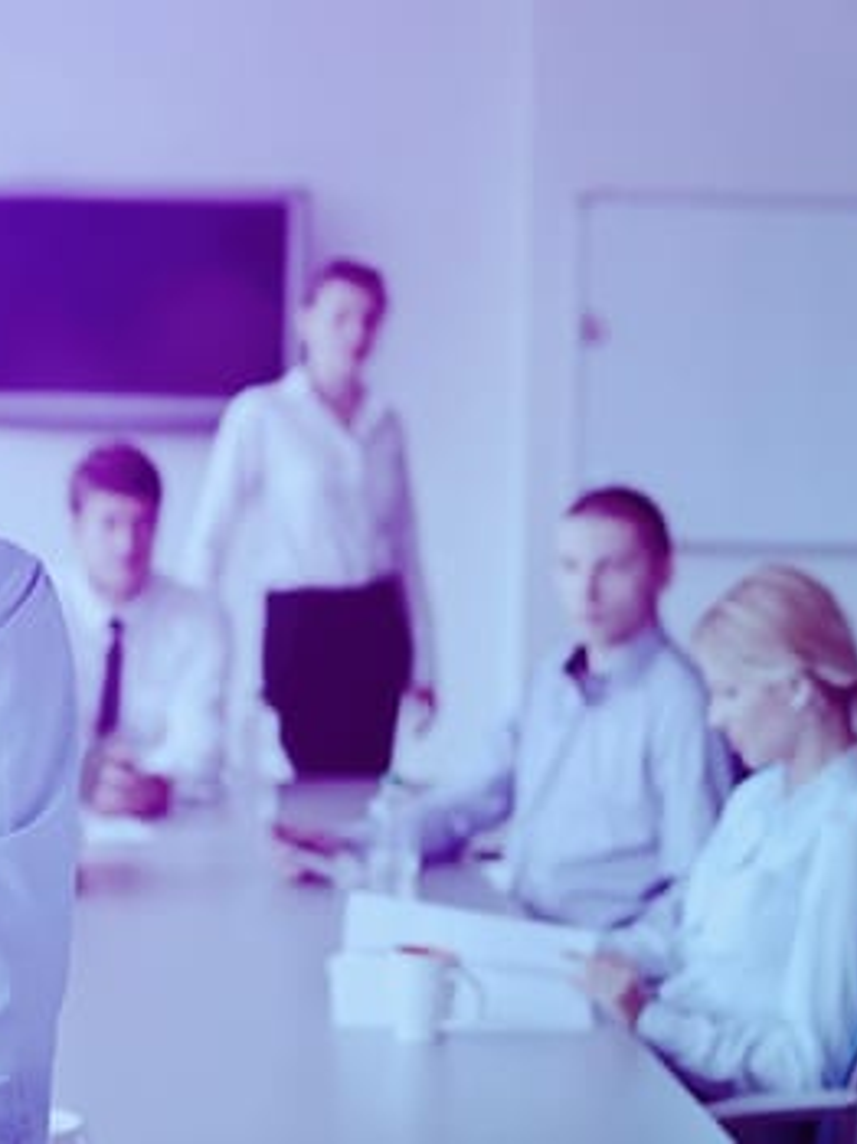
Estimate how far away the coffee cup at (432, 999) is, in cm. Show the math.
Edges: (425, 945), (425, 1042)
Physical size ≈ 10.7 cm
Size in pixels = 1042 − 945 = 97 px
Focal length ≈ 2150 px
Distance from the camera = focal length × physical size ÷ size in pixels = 2150 × 10.7 ÷ 97 = 237.2 cm
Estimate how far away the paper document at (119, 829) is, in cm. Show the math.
Edges: (81, 829), (156, 829)
Physical size ≈ 12.1 cm
Size in pixels = 156 − 81 = 75 px
Distance from the camera = focal length × physical size ÷ size in pixels = 2150 × 12.1 ÷ 75 = 346.9 cm
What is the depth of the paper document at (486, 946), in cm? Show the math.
Edges: (328, 987), (590, 1004)
Physical size ≈ 32.5 cm
Size in pixels = √((590 − 328)² + (1004 − 987)²) = 263 px
Distance from the camera = focal length × physical size ÷ size in pixels = 2150 × 32.5 ÷ 263 = 265.7 cm
